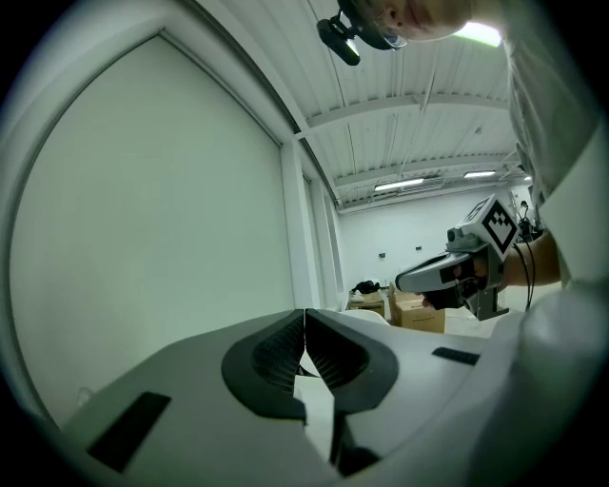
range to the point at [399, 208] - 396.4 cm
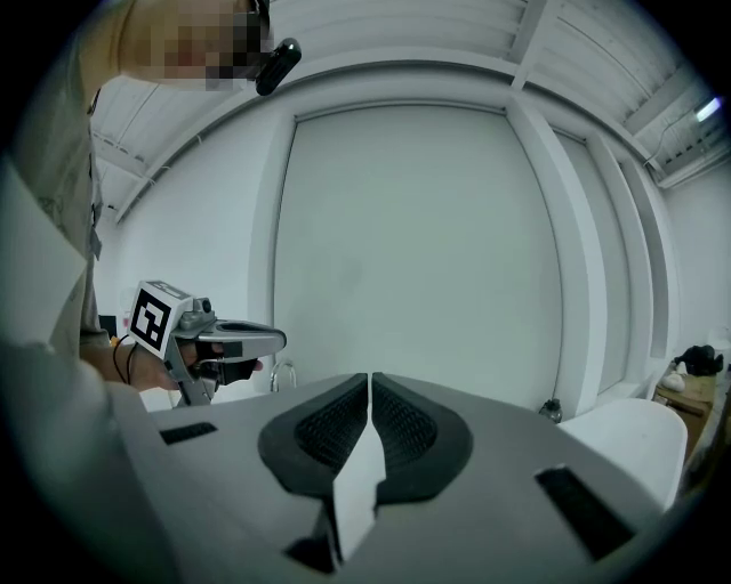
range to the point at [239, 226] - 66.1 cm
